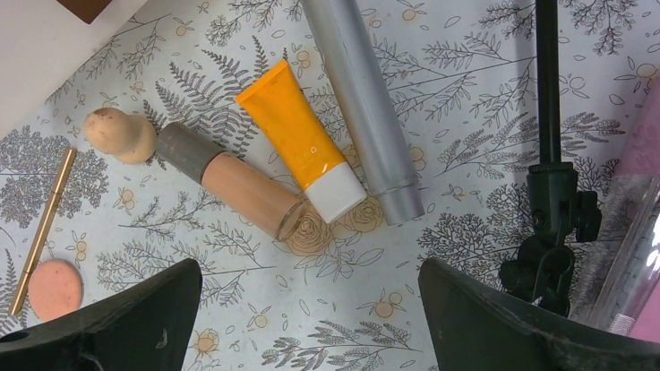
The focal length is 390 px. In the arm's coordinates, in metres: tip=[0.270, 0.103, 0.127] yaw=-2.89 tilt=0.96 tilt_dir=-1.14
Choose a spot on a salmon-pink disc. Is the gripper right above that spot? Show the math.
Salmon-pink disc: pixel (55, 280)
Spot straight below the gripper: (356, 256)
Error right in the image ≈ -0.249 m
Error up in the image ≈ -0.020 m
Image right, in the arm's axes = (cos(yaw), sin(yaw)) = (cos(-2.89), sin(-2.89)) = (-0.969, -0.249)
Image up, in the arm's axes = (-sin(yaw), cos(yaw)) = (0.249, -0.969)
Move = error right · image right + error up · image up = -0.249 · (-0.969, -0.249) + (-0.020) · (0.249, -0.969) = (0.236, 0.081) m
New position = tip + move = (0.270, 0.103) + (0.236, 0.081) = (0.506, 0.184) m
Distance to move = √(0.236² + 0.081²) = 0.250 m
Lined up (within 0.02 m)? 0.250 ≥ 0.02, so no
